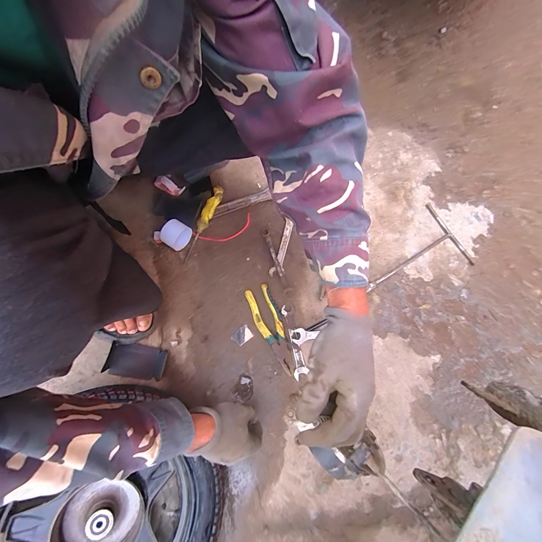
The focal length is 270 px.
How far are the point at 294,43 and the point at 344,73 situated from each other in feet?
0.190

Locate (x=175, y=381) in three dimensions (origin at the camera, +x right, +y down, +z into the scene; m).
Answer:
(-0.192, 0.223, 0.552)

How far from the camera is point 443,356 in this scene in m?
0.588

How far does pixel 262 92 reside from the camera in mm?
258

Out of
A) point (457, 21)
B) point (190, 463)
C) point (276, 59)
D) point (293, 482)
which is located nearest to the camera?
point (276, 59)

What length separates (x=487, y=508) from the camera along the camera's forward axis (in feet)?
0.451

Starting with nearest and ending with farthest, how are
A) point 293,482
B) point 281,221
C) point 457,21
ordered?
point 293,482, point 281,221, point 457,21

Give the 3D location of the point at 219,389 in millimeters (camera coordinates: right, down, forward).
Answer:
(-104, 241, 555)

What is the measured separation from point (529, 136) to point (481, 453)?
2.690 ft

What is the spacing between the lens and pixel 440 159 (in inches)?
28.17

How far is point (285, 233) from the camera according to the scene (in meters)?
0.653

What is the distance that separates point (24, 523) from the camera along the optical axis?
389 millimetres

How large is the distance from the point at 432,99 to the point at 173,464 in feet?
3.442

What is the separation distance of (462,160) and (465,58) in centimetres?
33.1

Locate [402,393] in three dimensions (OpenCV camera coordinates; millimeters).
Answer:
(272, 253, 567)

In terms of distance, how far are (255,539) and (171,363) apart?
1.148 ft

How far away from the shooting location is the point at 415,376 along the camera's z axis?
1.887 feet

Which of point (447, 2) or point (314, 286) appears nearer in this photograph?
point (314, 286)

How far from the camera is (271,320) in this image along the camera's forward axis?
59.4 centimetres

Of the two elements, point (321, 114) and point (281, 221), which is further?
point (281, 221)

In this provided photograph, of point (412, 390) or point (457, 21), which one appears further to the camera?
point (457, 21)

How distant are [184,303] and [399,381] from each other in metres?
0.484

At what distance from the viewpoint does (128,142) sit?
21.5cm
